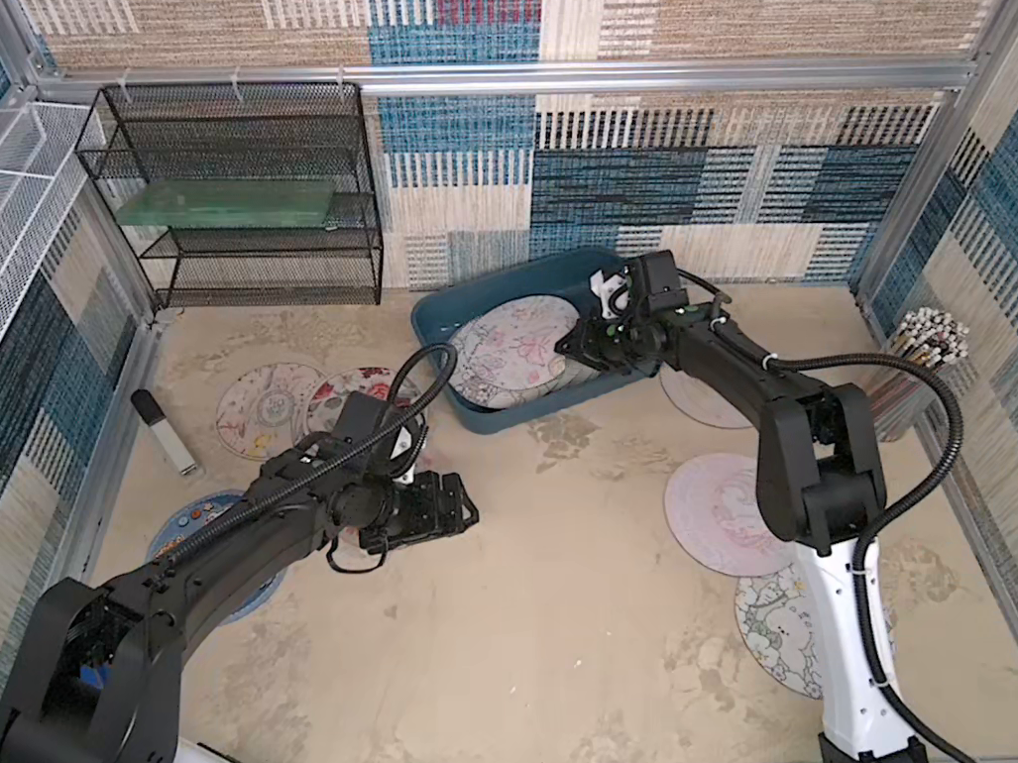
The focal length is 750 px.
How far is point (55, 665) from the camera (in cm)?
44.1
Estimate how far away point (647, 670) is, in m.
0.86
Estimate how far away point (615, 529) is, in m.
0.96
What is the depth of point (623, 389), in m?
1.11
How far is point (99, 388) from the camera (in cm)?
113.6
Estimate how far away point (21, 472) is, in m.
0.93
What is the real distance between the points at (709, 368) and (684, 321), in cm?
6.8
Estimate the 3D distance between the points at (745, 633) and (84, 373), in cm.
96.0
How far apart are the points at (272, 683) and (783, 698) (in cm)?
57.6
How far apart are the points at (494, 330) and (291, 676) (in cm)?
55.2
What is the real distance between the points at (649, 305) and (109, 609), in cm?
64.5
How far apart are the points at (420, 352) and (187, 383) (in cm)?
50.9
